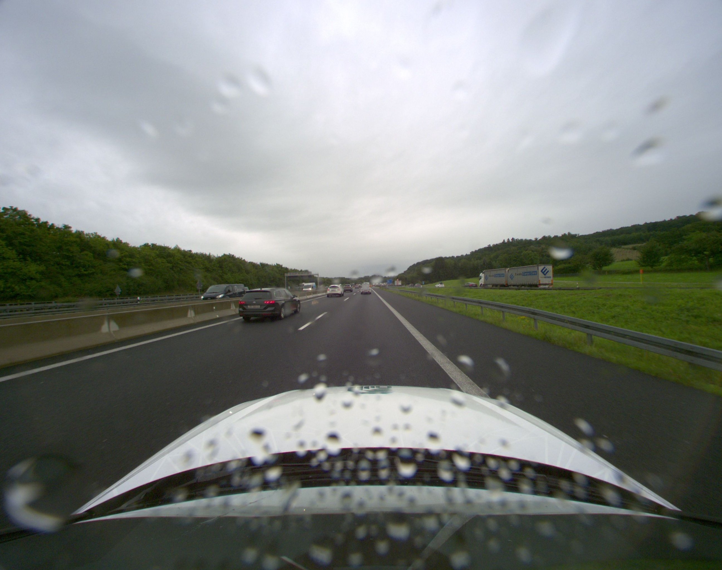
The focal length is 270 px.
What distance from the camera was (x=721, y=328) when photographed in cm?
672

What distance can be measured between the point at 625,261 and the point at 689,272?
1069 inches

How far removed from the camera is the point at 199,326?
10.6 meters

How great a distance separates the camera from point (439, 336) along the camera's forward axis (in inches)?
300

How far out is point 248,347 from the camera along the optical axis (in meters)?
6.72

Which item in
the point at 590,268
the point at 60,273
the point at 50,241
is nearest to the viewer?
the point at 60,273

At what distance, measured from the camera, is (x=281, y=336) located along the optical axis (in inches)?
320

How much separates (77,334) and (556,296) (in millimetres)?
19219

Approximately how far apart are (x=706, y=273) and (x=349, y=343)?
223 feet

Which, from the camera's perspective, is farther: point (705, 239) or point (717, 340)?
point (705, 239)

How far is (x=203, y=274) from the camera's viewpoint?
7571 centimetres

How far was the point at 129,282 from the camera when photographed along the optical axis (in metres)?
49.4

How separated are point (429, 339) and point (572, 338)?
3.44 m

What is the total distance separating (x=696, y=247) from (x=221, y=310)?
7802cm

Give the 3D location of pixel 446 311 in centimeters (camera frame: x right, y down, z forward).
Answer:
(434, 152, 1458)

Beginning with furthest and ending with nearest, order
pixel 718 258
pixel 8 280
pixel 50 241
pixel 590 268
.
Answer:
pixel 590 268 → pixel 718 258 → pixel 50 241 → pixel 8 280

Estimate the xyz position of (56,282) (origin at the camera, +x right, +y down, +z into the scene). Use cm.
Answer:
(-4447, -19, 3878)

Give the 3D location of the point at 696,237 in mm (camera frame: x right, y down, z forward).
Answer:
(60789, -8332, 49669)

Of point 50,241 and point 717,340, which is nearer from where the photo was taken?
point 717,340

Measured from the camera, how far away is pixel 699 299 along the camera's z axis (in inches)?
343

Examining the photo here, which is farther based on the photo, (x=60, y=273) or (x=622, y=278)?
(x=622, y=278)

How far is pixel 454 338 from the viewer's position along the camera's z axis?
7459 millimetres

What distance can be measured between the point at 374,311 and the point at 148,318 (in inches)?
408
